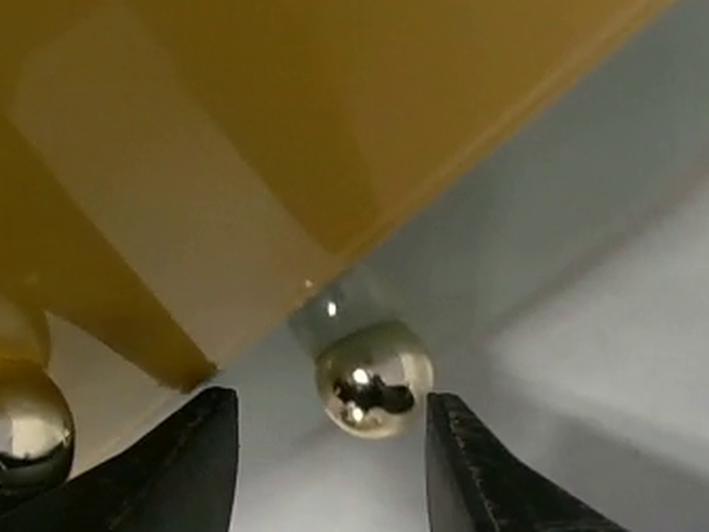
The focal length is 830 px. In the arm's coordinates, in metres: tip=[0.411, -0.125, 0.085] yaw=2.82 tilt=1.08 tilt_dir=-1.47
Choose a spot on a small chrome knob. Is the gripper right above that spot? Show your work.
Small chrome knob: pixel (374, 381)
Spot straight below the gripper: (327, 411)
Error right in the image ~ 0.001 m
Error up in the image ~ 0.006 m
Image right, in the arm's axes = (cos(yaw), sin(yaw)) = (cos(2.82), sin(2.82)) = (-0.949, 0.316)
Image up, in the arm's axes = (-sin(yaw), cos(yaw)) = (-0.316, -0.949)
Move = error right * image right + error up * image up = 0.001 * (-0.949, 0.316) + 0.006 * (-0.316, -0.949) = (-0.003, -0.005) m
Target = tip + move = (0.411, -0.125) + (-0.003, -0.005) = (0.408, -0.130) m
Distance to move = sqrt((-0.003)**2 + (-0.005)**2) = 0.006 m
Lined up (within 0.02 m)? 0.006 < 0.02, so yes
